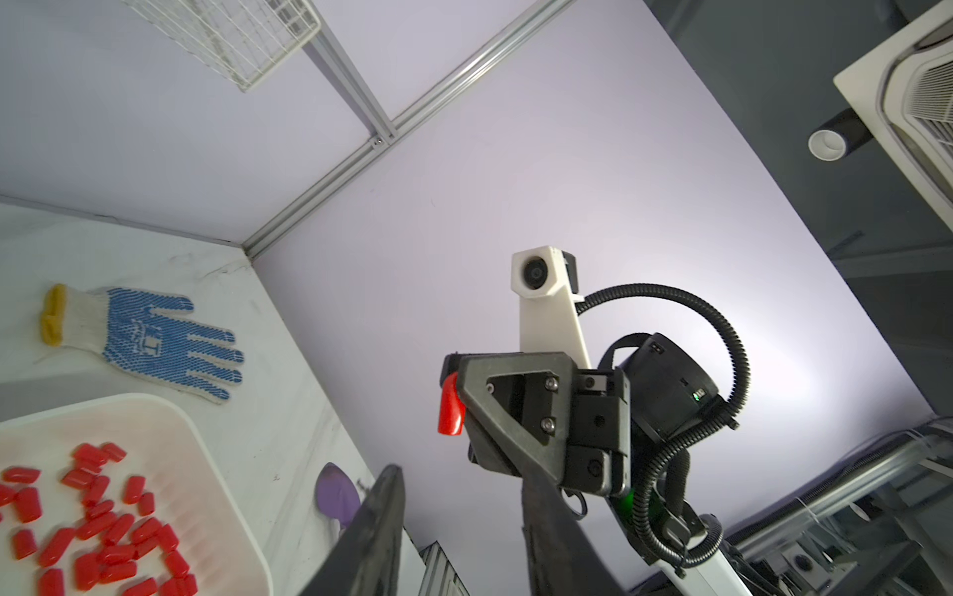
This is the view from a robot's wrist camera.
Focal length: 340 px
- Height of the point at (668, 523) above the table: 41.2 cm.
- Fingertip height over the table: 36.4 cm.
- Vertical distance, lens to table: 40.0 cm.
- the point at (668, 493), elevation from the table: 42.5 cm.
